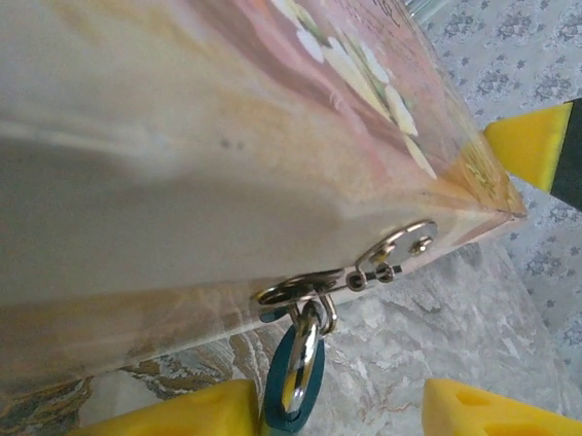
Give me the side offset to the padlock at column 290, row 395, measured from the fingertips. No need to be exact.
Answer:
Left by 1 cm
